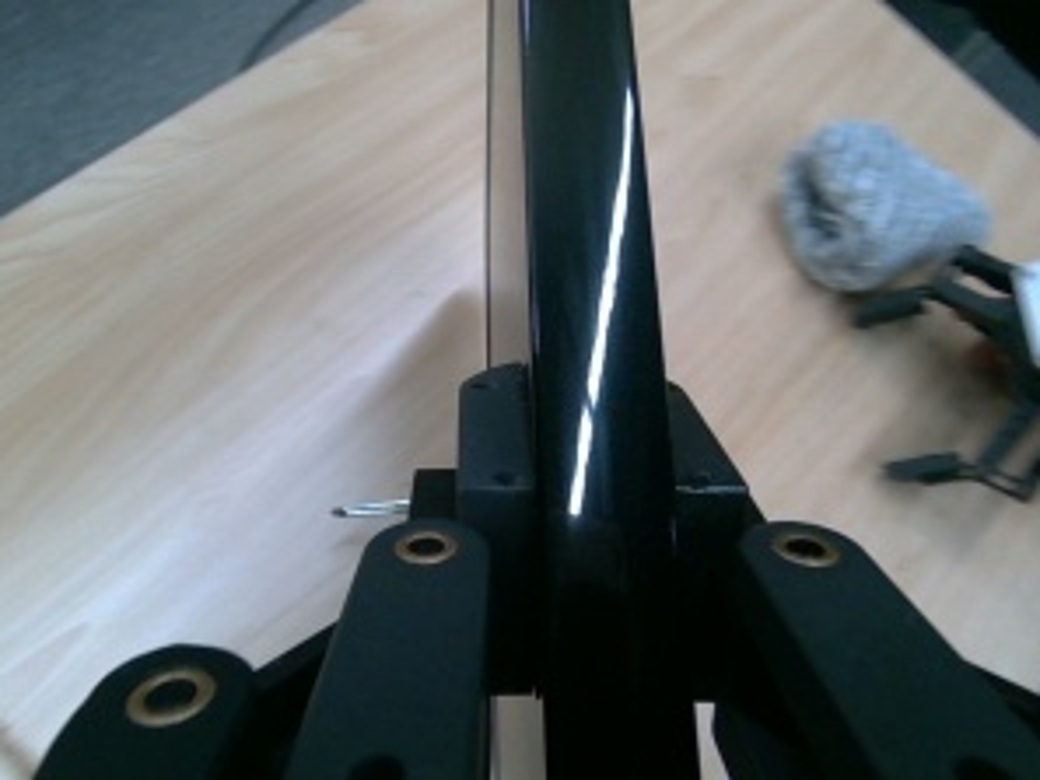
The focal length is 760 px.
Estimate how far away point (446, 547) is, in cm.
7.7
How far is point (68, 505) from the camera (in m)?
0.36
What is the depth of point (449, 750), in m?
0.05
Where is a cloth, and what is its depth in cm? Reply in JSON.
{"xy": [884, 215], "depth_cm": 42.4}
